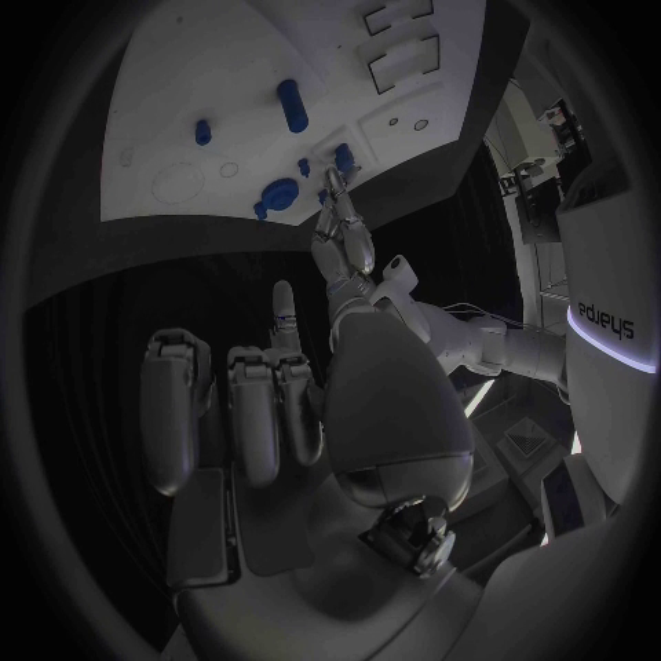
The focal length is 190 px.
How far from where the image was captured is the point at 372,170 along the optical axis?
28.8 centimetres

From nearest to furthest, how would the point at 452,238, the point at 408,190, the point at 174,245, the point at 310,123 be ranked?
the point at 310,123 < the point at 174,245 < the point at 408,190 < the point at 452,238

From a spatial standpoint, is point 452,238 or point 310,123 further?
point 452,238

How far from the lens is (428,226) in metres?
1.154

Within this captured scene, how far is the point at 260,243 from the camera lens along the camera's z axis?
448mm

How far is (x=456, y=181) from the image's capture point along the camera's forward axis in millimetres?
414

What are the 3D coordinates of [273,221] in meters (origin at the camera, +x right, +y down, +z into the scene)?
(-0.113, -0.185, 0.358)

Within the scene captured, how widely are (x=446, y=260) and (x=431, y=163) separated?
1.104 metres

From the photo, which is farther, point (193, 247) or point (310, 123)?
point (193, 247)

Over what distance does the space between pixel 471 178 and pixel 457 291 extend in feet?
2.335

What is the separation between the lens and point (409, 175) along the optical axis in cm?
34.5

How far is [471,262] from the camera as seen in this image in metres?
1.099

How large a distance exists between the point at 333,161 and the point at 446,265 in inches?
51.43

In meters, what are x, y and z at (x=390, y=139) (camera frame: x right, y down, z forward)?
(0.095, -0.225, 0.208)

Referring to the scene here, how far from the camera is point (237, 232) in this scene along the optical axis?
333mm

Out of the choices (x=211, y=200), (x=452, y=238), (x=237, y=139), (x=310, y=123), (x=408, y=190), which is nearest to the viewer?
(x=237, y=139)

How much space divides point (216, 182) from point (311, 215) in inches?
10.31

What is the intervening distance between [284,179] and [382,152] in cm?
16.0

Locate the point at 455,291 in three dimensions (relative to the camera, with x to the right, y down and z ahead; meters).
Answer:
(0.967, -0.231, 1.180)

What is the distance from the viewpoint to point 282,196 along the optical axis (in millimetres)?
257

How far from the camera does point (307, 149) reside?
0.654ft

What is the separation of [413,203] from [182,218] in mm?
655
